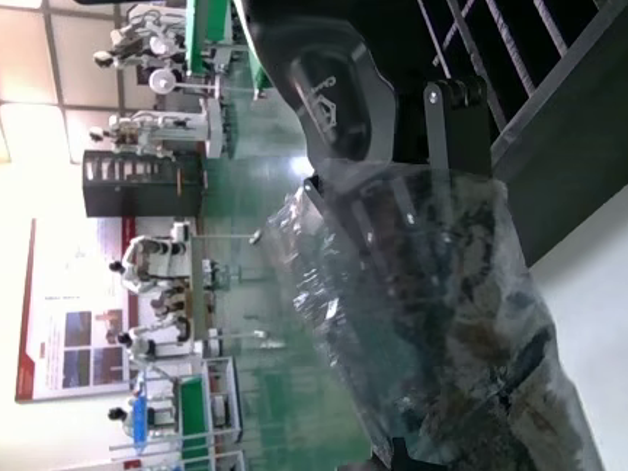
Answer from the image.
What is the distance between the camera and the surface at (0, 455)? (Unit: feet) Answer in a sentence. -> The camera is separated from the surface at (0, 455) by 23.2 feet.
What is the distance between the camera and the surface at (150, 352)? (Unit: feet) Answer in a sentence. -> The camera is separated from the surface at (150, 352) by 23.5 feet.
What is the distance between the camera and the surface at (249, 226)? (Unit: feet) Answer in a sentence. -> The camera is separated from the surface at (249, 226) by 19.3 feet.
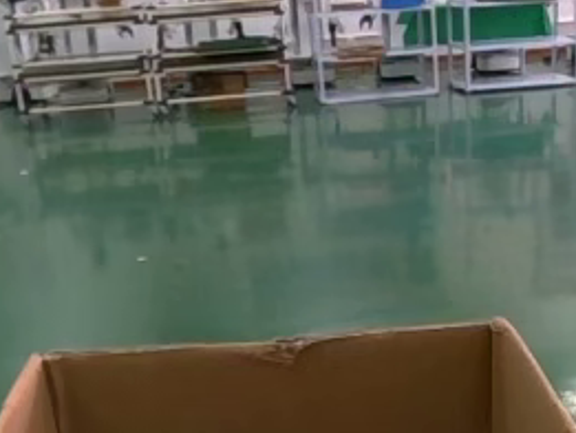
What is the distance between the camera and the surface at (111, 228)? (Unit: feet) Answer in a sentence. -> The camera is separated from the surface at (111, 228) by 13.9 feet.
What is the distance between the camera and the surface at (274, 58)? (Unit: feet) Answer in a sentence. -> The camera is separated from the surface at (274, 58) by 22.2 feet.
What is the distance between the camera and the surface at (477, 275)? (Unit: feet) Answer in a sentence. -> The camera is separated from the surface at (477, 275) by 10.9 feet.
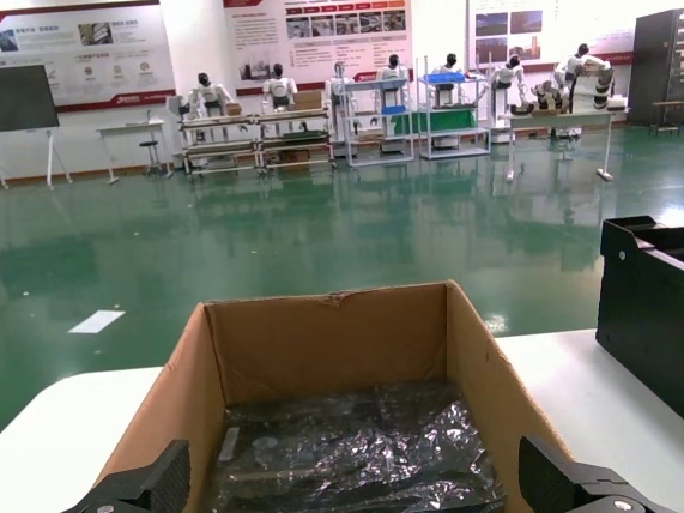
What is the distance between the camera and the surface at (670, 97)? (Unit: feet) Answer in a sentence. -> The camera is separated from the surface at (670, 97) by 21.3 feet.
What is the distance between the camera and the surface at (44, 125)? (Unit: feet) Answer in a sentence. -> The camera is separated from the surface at (44, 125) by 20.2 feet.
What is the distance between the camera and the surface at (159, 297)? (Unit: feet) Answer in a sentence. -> The camera is separated from the surface at (159, 297) by 10.2 feet.
